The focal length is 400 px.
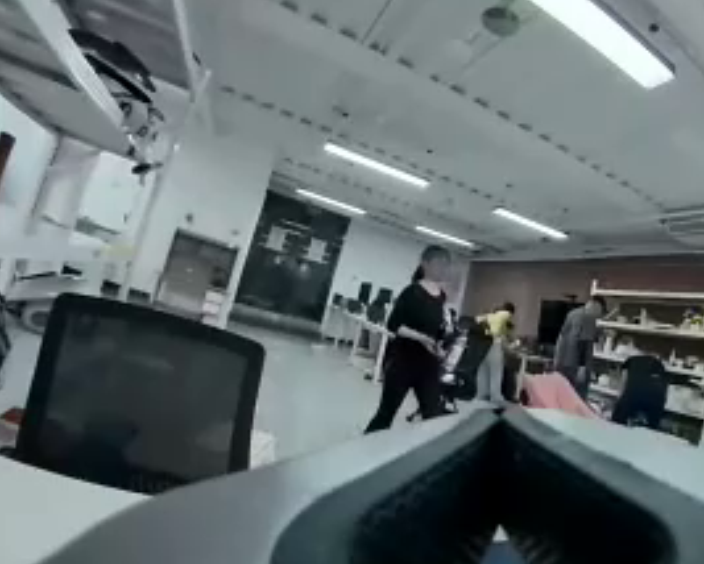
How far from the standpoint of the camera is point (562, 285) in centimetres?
530.7

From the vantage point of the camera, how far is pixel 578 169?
3.391 m

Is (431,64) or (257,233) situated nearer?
(431,64)

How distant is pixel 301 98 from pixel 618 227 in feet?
13.626

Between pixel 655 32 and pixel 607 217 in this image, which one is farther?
pixel 607 217

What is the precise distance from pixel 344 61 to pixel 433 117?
3.527ft

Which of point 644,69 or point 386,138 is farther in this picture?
point 386,138

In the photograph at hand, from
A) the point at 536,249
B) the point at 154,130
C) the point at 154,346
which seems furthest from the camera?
the point at 536,249

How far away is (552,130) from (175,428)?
339.9cm

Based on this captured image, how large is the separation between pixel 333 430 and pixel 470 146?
299.8 centimetres

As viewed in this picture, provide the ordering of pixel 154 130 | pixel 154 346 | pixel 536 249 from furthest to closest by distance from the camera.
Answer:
pixel 536 249 > pixel 154 130 > pixel 154 346

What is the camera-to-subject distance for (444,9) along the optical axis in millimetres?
2093

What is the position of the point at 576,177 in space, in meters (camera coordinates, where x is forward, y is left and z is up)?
(3.549, -2.270, 1.055)

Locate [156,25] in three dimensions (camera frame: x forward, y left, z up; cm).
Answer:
(138.1, 81.8, 93.6)

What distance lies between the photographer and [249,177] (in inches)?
215.61

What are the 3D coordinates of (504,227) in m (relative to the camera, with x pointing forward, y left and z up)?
(5.263, -2.111, 0.737)

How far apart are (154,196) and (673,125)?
135.77 inches

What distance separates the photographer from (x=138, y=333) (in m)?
0.939

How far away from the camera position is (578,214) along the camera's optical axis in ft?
14.786

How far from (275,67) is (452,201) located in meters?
2.762

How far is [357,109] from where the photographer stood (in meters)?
3.913

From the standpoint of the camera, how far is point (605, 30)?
1.321 m

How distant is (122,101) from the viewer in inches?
49.89
